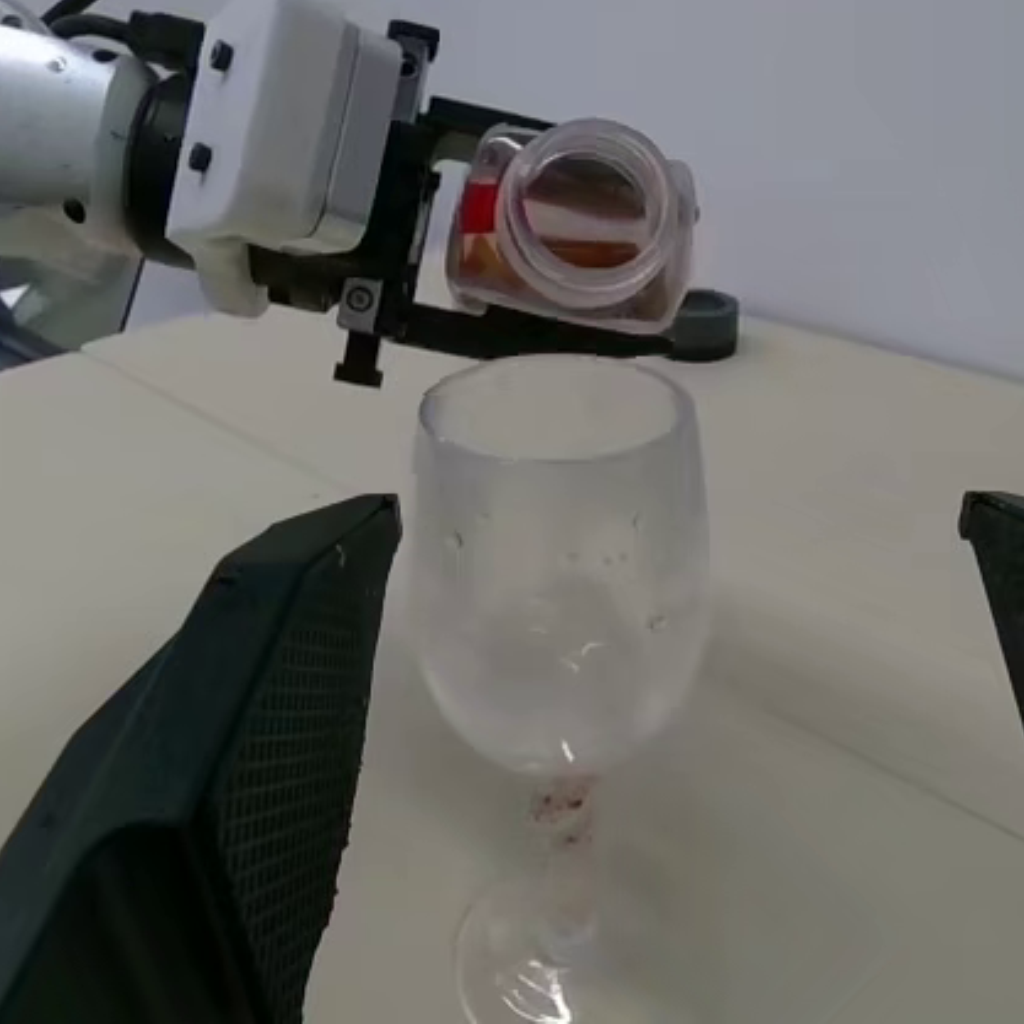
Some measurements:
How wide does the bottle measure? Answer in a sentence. The estimated width of the bottle is 0.049 m.
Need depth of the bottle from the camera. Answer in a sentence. The depth at the bottle is 0.197 m.
